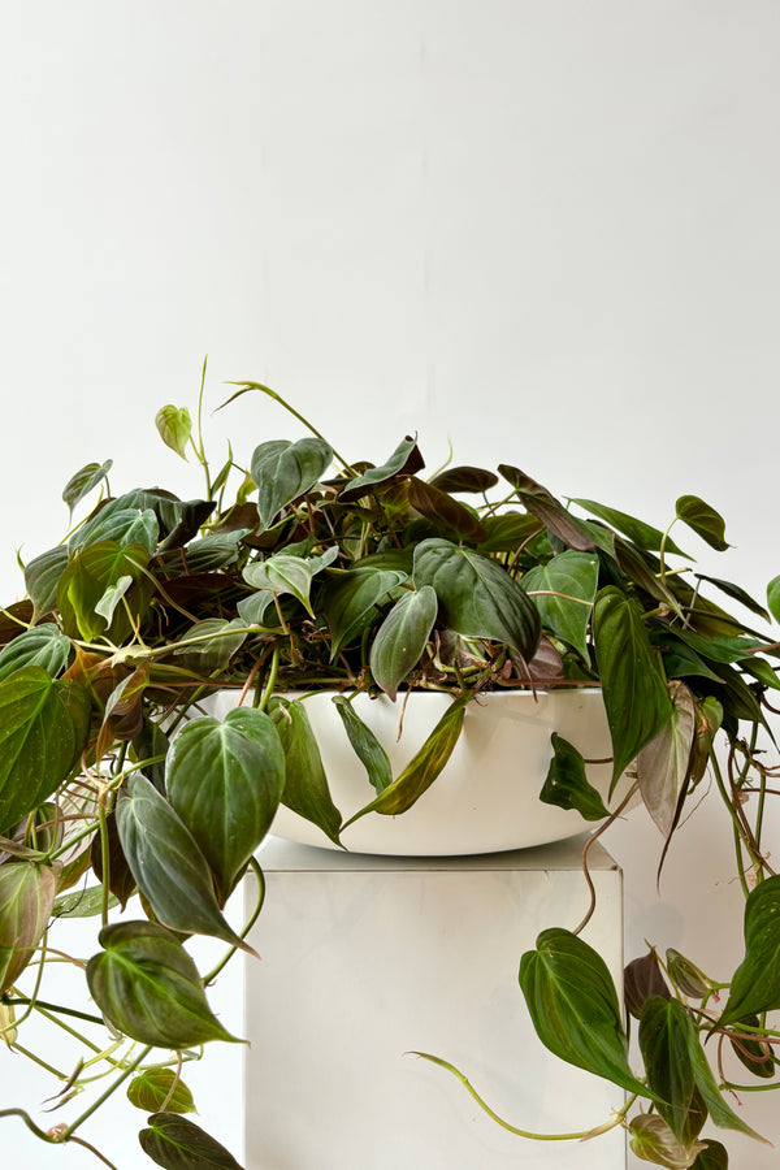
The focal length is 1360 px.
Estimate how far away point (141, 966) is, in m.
0.794
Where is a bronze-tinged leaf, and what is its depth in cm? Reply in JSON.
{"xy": [151, 987], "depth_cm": 78.9}
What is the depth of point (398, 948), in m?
1.017
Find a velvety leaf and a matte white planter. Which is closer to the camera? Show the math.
Velvety leaf: pixel (228, 788), depth ≈ 78.2 cm
Matte white planter: pixel (469, 775), depth ≈ 92.1 cm
Depths: 78.2 < 92.1
Closer to the camera: velvety leaf
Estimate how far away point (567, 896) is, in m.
1.021
